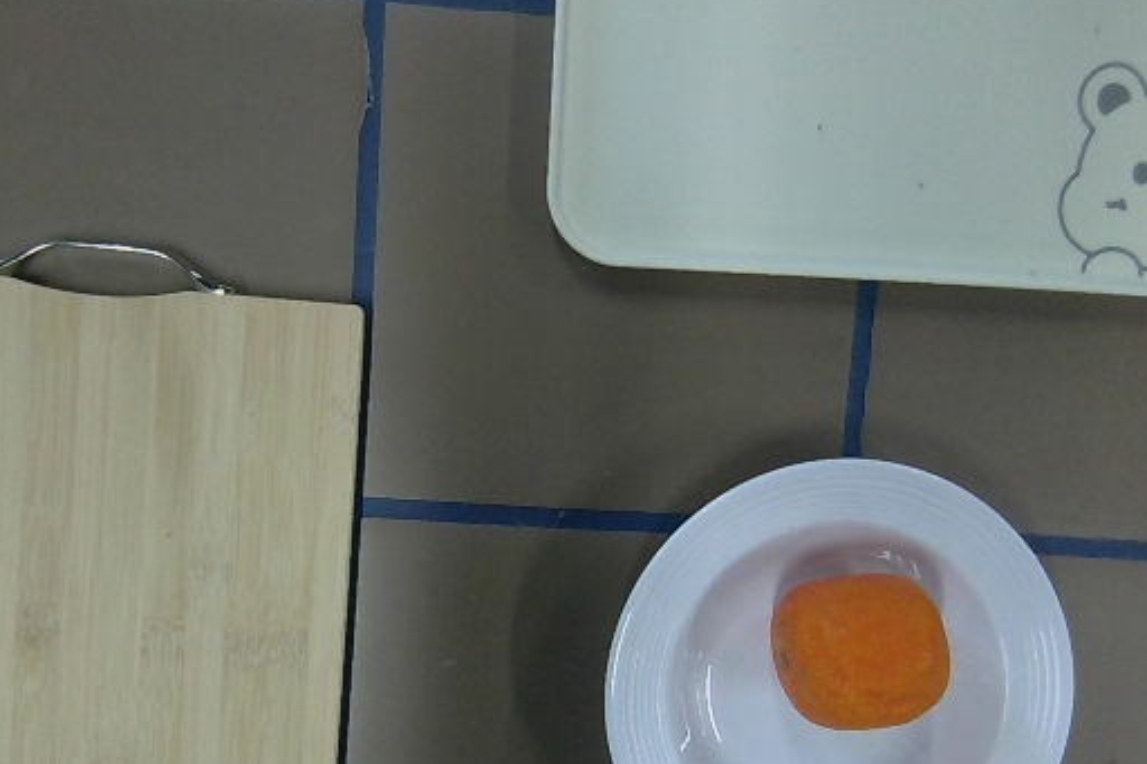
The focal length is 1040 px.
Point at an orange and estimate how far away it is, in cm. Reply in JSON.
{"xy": [856, 639], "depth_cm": 44.9}
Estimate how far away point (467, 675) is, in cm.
51.4
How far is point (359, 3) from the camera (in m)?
0.482
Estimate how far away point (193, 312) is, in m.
0.486
